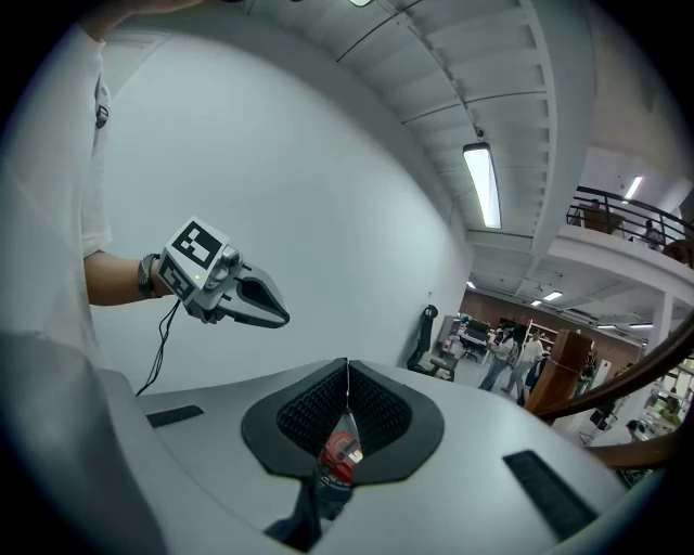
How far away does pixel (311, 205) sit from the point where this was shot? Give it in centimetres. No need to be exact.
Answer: 80 centimetres
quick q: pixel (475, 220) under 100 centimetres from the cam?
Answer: No
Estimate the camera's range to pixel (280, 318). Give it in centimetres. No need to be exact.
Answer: 23 centimetres
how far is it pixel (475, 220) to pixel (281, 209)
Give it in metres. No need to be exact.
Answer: 2.67 metres
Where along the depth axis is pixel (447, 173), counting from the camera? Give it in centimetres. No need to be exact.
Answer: 144 centimetres
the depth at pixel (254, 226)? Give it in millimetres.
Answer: 666 millimetres
